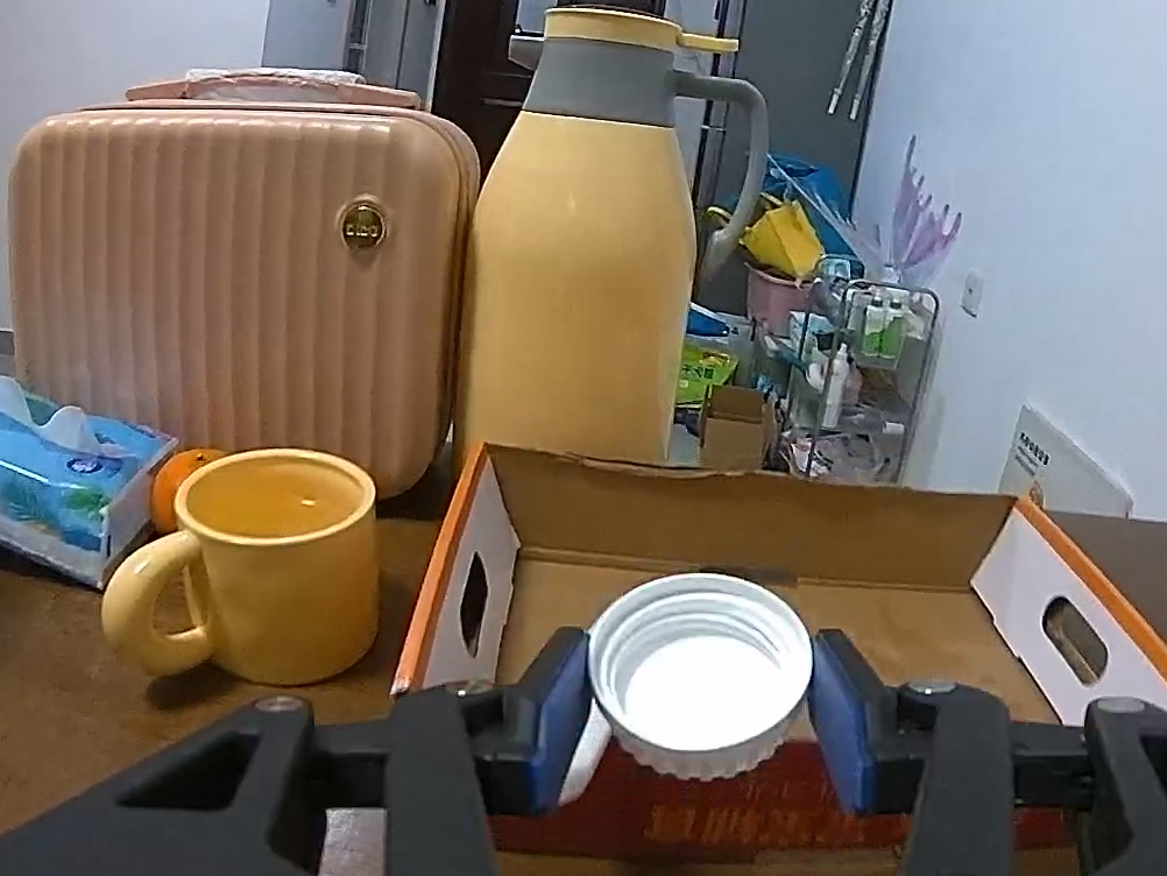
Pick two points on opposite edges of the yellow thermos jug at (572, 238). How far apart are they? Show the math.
True size ~ 15.0 cm
Opposite edges: (474, 217), (714, 270)
Size in the image = sqrt((714 - 474)**2 + (270 - 217)**2) = 246 px
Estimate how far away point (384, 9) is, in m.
3.490
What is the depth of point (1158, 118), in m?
1.208
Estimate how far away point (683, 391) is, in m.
2.793
